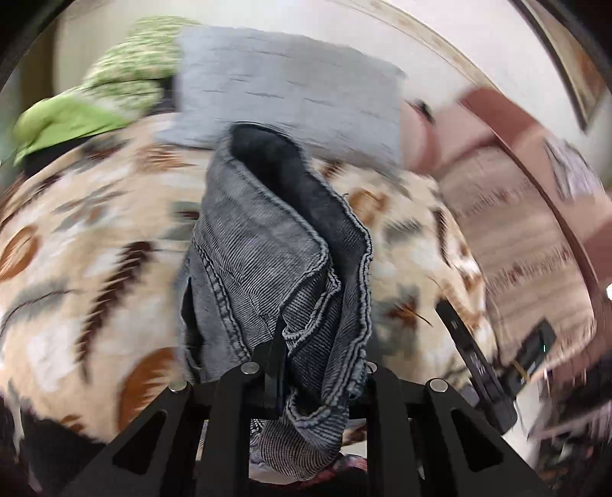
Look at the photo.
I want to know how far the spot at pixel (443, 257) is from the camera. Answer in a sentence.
The camera sees the spot at pixel (443, 257) at a depth of 51 cm.

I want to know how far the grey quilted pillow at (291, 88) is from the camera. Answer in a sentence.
The camera sees the grey quilted pillow at (291, 88) at a depth of 44 cm.

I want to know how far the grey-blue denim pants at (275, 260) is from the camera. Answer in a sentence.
The camera sees the grey-blue denim pants at (275, 260) at a depth of 11 cm.

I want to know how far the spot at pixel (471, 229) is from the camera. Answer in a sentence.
The camera sees the spot at pixel (471, 229) at a depth of 59 cm.

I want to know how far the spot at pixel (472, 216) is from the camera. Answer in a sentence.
The camera sees the spot at pixel (472, 216) at a depth of 60 cm.

